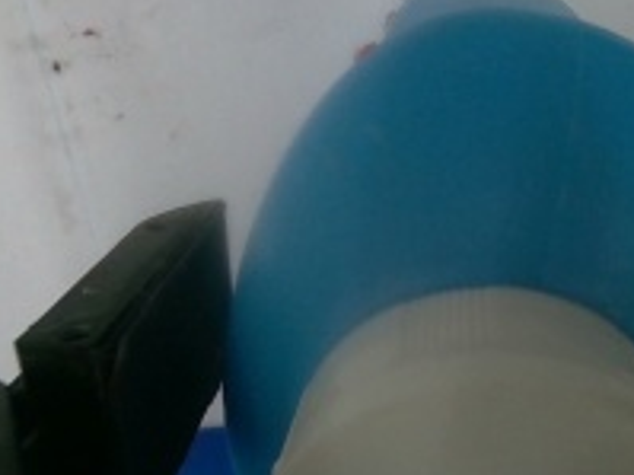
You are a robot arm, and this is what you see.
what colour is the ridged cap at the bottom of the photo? off-white
For this image, is the camera closer to pixel <81, 352> or not, when compared with pixel <237, 157>? yes
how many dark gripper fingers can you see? one
Please tell me the depth of the blue bottle at <498, 183> as seen from the camera. Use a full sentence. The range from the camera to the blue bottle at <498, 183> is 70 mm.
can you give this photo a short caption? a blue bottle beside a dark gripper finger
